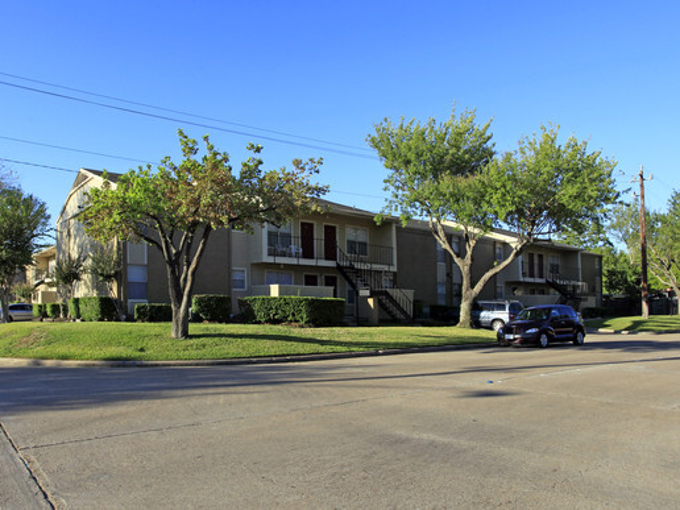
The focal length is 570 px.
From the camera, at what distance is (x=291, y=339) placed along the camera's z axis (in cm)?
1910

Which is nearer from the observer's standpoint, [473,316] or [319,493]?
[319,493]

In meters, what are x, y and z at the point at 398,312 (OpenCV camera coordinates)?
(3.21, 3.20, 31.41)

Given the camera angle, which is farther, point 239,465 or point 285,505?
point 239,465

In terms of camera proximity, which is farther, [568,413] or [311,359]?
[311,359]

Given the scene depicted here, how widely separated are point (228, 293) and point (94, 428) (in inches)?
822

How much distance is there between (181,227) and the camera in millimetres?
17179

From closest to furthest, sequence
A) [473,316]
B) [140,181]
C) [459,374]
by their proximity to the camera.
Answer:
[459,374]
[140,181]
[473,316]

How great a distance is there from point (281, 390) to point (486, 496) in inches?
231

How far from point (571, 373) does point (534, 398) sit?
12.8 ft

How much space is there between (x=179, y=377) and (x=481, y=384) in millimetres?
6238

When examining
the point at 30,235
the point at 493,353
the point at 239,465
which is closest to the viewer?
the point at 239,465

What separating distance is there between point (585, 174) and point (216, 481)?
24.4 meters

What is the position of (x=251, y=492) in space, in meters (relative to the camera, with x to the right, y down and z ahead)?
(-0.75, 2.00, 4.75)

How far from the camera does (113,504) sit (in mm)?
4439

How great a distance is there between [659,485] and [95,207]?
49.6 feet

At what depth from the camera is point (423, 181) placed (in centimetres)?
2942

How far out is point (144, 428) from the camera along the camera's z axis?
6982 mm

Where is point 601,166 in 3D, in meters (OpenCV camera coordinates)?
(11.70, -3.96, 25.94)

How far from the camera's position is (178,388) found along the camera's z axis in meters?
10.3

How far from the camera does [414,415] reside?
319 inches

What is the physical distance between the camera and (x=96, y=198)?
1618cm

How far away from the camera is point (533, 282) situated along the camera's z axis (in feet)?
155
